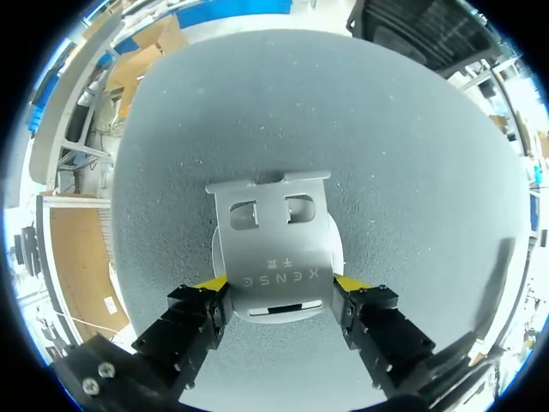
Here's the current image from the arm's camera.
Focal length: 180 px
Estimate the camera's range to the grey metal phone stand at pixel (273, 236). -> Roughly 3.7 inches.
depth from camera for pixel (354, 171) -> Its depth is about 4.6 inches.
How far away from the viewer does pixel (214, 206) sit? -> 4.5 inches from the camera.
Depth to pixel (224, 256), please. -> Looks like 3.6 inches.
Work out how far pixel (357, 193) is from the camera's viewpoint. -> Pixel (357, 193) sits about 4.6 inches away.
